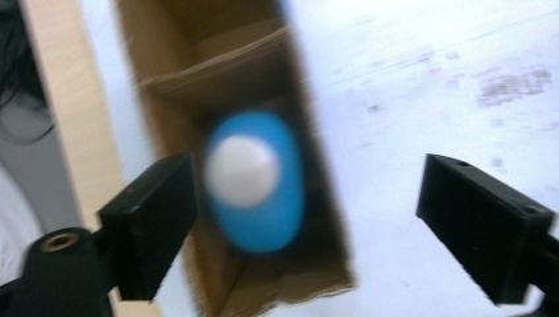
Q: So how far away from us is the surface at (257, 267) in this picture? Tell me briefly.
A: 245 millimetres.
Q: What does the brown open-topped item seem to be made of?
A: Cardboard
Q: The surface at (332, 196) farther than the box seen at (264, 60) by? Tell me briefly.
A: Roughly 133 millimetres farther from the camera.
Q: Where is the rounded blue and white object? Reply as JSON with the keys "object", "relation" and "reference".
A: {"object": "rounded blue and white object", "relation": "in", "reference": "brown box"}
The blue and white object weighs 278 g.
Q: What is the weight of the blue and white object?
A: The blue and white object weighs 278 g.
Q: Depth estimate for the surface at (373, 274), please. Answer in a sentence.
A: Its depth is about 318 millimetres.
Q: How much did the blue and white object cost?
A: Can't tell from the photo.
